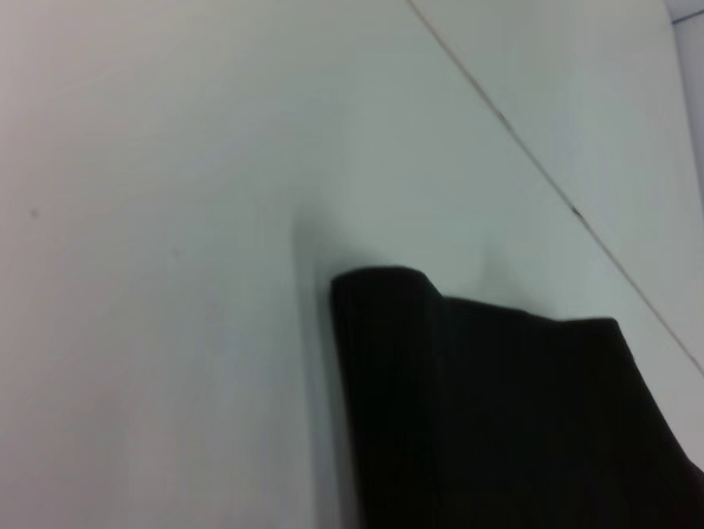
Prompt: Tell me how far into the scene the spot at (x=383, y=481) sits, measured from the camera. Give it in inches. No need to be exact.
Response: approx. 8 inches

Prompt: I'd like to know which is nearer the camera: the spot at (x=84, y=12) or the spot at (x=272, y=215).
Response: the spot at (x=84, y=12)

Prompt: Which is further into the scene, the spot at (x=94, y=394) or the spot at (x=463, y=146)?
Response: the spot at (x=463, y=146)

